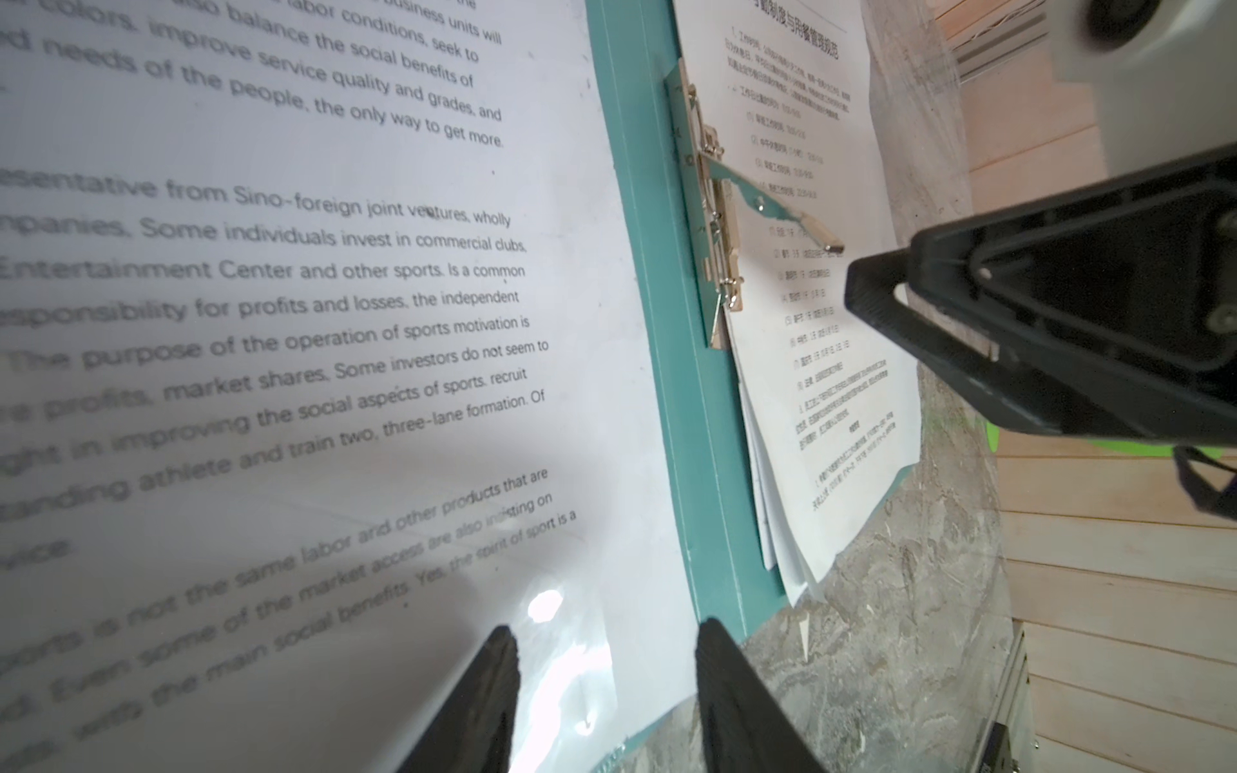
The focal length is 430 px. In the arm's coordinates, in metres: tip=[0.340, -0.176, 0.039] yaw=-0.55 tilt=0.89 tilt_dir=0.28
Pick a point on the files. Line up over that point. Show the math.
Files: at (335, 168)
Going straight down, the gripper lands at: (539, 618)
Gap right in the picture ≈ -0.054 m
Gap up in the picture ≈ 0.095 m
Picture right, in the arm's axes = (cos(yaw), sin(yaw)) = (cos(-0.55), sin(-0.55)) = (0.853, -0.523)
Picture up, in the arm's axes = (-sin(yaw), cos(yaw)) = (0.523, 0.853)
Move = gap right · picture right + gap up · picture up = -0.054 · (0.853, -0.523) + 0.095 · (0.523, 0.853) = (0.004, 0.109) m
Goal = tip + move = (0.340, -0.176) + (0.004, 0.109) = (0.344, -0.067) m
Length of the move = √(0.004² + 0.109²) = 0.109 m
Already lined up (within 0.02 m)? 0.109 ≥ 0.02, so no
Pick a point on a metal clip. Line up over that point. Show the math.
Metal clip: at (720, 253)
Going straight down, the gripper lands at: (539, 618)
Gap right in the picture ≈ 0.073 m
Gap up in the picture ≈ 0.114 m
Picture right, in the arm's axes = (cos(yaw), sin(yaw)) = (cos(-0.55), sin(-0.55)) = (0.853, -0.523)
Picture up, in the arm's axes = (-sin(yaw), cos(yaw)) = (0.523, 0.853)
Move = gap right · picture right + gap up · picture up = 0.073 · (0.853, -0.523) + 0.114 · (0.523, 0.853) = (0.122, 0.059) m
Goal = tip + move = (0.340, -0.176) + (0.122, 0.059) = (0.462, -0.117) m
Length of the move = √(0.122² + 0.059²) = 0.136 m
Already lined up (within 0.02 m)? 0.136 ≥ 0.02, so no
